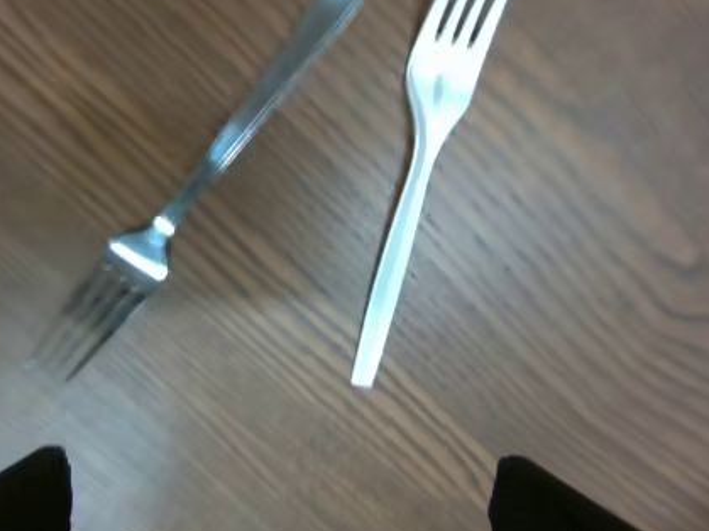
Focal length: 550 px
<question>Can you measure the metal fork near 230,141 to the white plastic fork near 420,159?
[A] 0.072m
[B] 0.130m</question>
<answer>A</answer>
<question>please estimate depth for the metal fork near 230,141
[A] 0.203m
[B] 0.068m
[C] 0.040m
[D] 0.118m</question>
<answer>A</answer>
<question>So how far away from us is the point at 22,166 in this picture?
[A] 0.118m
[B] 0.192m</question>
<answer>B</answer>
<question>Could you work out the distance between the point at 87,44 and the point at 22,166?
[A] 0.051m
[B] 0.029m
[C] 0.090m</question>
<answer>A</answer>
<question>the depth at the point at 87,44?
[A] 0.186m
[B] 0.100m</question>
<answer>A</answer>
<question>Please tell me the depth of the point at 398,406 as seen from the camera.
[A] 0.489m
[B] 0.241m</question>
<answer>B</answer>
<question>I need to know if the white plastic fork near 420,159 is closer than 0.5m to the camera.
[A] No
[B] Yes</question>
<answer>B</answer>
